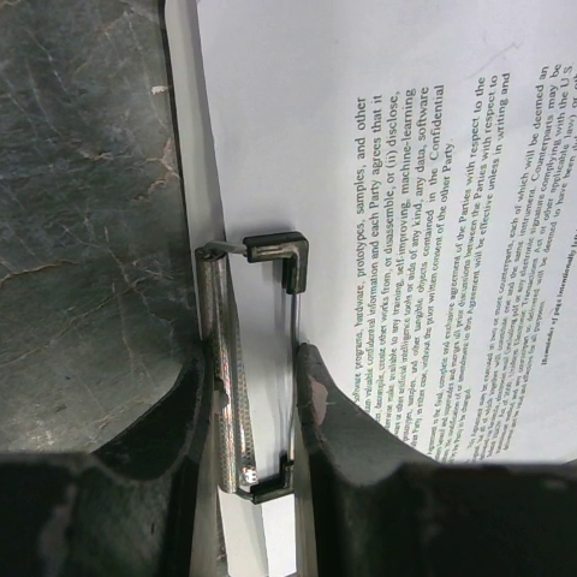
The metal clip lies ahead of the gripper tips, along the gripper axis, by 11 millimetres.
